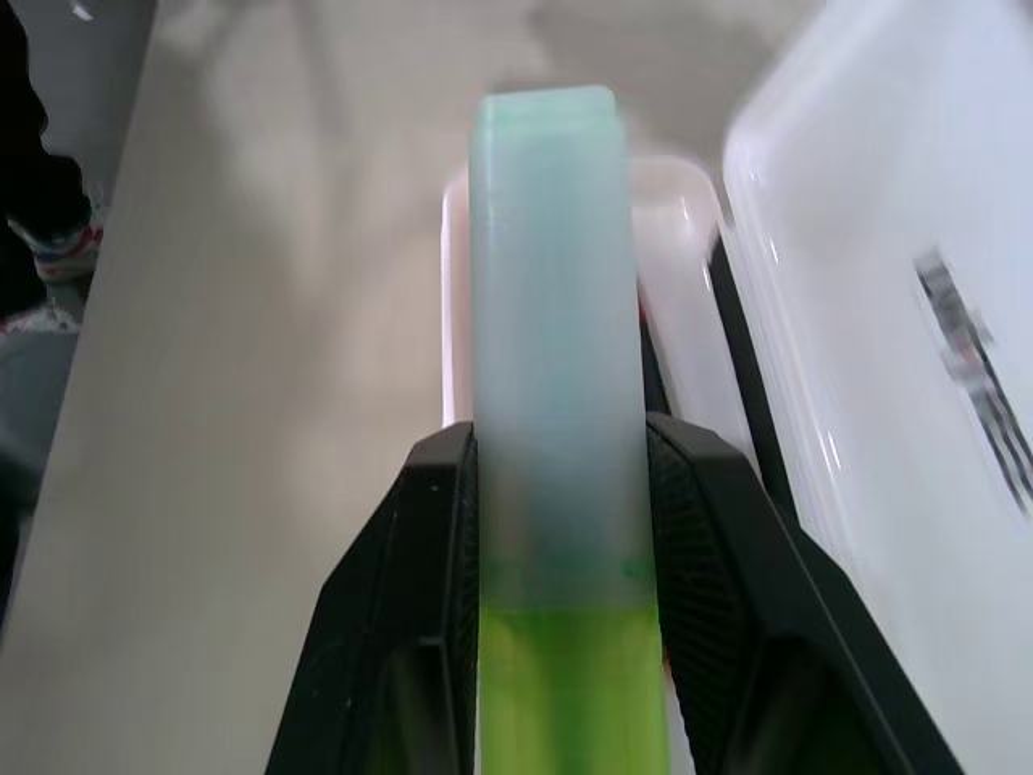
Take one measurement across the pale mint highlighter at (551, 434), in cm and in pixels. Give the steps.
Real span ≈ 2.4 cm
Opposite edges: (476, 438), (645, 430)
Span in pixels = √((645 − 476)² + (438 − 430)²) = 169 px
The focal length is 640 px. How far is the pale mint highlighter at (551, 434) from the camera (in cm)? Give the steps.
Distance from the camera = focal length × real span / span in pixels = 640 × 2.4 / 169 = 9.1 cm
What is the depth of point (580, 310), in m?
0.093
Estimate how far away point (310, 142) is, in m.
0.257
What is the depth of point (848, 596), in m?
0.061
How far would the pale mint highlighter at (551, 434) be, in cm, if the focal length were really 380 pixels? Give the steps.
Distance from the camera = focal length × real span / span in pixels = 380 × 2.4 / 169 = 5.4 cm
